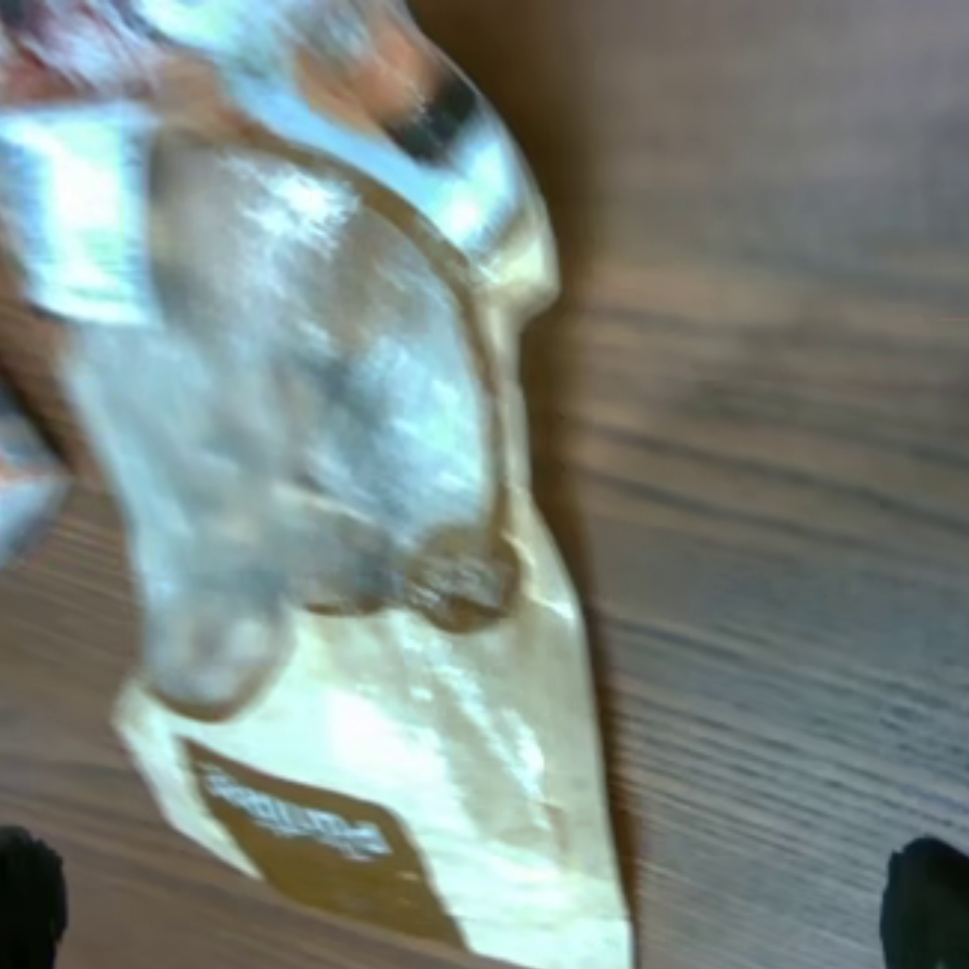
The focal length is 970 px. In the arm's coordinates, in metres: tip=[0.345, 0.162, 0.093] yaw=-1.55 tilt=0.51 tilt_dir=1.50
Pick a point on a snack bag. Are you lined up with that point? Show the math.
Snack bag: at (358, 723)
Going straight down, the gripper lands at: (754, 547)
Error right in the image ≈ -0.070 m
Error up in the image ≈ -0.044 m
Image right, in the arm's axes = (cos(yaw), sin(yaw)) = (cos(-1.55), sin(-1.55)) = (0.021, -1.000)
Image up, in the arm's axes = (-sin(yaw), cos(yaw)) = (1.000, 0.021)
Move = error right * image right + error up * image up = -0.070 * (0.021, -1.000) + (-0.044) * (1.000, 0.021) = (-0.045, 0.069) m
Target = tip + move = (0.345, 0.162) + (-0.045, 0.069) = (0.300, 0.231) m
Length of the move = sqrt((-0.045)^2 + 0.069^2) = 0.082 m
Lined up (within 0.02 m)? 0.082 >= 0.02, so no
